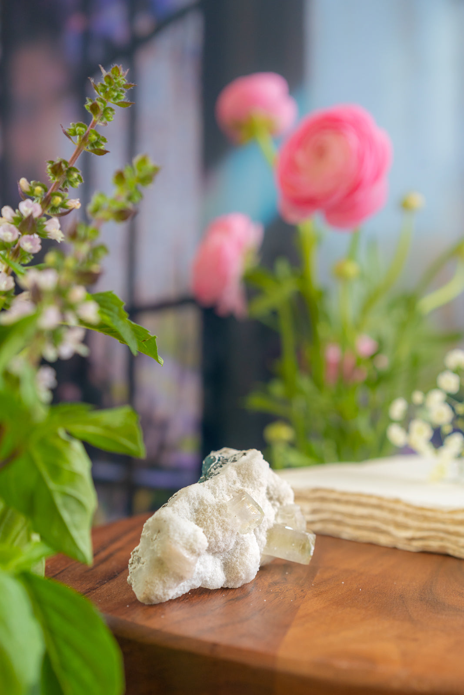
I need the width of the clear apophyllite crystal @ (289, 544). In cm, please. 0.9
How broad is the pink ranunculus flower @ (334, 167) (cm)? 5.9
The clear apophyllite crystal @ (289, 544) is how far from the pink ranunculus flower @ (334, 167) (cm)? 23.3
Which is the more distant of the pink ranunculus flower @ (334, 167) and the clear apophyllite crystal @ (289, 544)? pink ranunculus flower
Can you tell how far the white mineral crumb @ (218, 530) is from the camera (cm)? 21.5
